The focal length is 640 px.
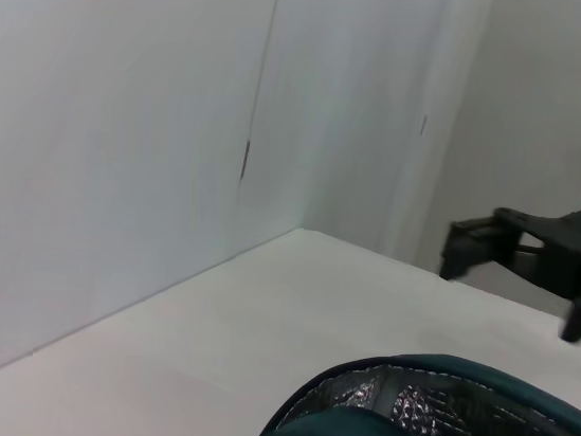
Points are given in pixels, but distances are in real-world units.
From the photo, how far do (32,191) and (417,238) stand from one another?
56.29 inches

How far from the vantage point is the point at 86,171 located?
485 millimetres

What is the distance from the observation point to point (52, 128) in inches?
17.38

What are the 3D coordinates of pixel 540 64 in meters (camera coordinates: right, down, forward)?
(0.618, -0.382, 1.604)

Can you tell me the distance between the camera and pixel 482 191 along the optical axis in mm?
1718

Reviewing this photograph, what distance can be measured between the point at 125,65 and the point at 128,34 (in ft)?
0.073

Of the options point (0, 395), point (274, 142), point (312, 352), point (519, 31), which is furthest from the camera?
point (519, 31)

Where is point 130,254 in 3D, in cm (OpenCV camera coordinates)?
(-14.1, 3.2, 57.3)

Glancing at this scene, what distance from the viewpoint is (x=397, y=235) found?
1.538 meters

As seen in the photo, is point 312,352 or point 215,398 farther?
point 312,352

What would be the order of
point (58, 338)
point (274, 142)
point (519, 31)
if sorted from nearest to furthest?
point (58, 338)
point (274, 142)
point (519, 31)

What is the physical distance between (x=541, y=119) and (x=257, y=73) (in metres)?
1.172

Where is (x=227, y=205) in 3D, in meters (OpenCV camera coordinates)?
(-0.070, -0.013, 0.706)

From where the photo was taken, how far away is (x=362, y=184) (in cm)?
113.4

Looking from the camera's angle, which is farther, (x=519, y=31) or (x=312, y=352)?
(x=519, y=31)

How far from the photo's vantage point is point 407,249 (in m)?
1.714

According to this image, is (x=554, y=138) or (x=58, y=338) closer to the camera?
(x=58, y=338)

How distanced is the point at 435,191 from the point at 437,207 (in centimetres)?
4.8

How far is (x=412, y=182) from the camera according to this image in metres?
1.484

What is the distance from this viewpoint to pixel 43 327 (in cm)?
50.3

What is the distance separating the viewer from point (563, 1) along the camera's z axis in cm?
155.8

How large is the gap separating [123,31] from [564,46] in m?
1.384

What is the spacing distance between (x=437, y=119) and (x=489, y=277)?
1.652 feet
